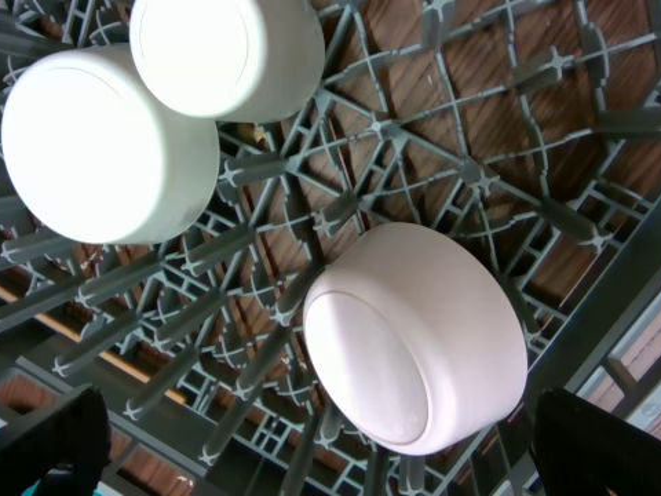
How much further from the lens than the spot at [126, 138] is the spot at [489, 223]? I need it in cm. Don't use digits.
Five centimetres

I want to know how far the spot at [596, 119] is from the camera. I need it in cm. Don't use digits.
Twenty-five centimetres

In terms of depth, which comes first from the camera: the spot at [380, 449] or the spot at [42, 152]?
The spot at [42, 152]

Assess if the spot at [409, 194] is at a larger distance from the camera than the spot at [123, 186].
Yes

